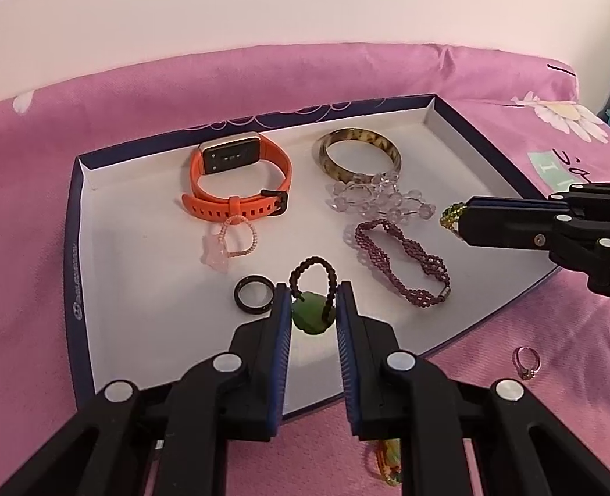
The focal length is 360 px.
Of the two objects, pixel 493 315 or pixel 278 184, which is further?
pixel 278 184

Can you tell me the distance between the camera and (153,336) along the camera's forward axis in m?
0.165

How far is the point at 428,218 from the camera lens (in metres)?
0.231

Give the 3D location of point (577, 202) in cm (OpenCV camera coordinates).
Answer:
(13.3, -1.8, 13.6)

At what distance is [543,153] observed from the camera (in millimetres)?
299

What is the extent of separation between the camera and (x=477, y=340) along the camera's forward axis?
0.595 ft

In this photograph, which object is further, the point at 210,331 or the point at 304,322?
the point at 210,331

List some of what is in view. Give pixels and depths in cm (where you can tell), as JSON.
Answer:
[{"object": "beaded cord", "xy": [388, 462]}, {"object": "white-lined box lid", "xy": [121, 269], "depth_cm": 18.5}, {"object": "small ring", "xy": [526, 361]}]

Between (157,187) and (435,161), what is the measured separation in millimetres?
213

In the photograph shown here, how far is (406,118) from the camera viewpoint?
292mm

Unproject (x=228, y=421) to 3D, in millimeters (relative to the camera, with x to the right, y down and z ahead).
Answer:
(-17, 39, 71)

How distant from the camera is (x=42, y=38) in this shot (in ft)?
0.645

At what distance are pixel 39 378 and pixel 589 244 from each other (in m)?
0.259

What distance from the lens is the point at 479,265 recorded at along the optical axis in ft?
0.696

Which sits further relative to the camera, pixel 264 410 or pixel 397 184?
pixel 397 184

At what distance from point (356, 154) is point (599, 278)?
0.202 m

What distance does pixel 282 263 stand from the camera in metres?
0.200

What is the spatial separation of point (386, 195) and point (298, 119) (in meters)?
0.087
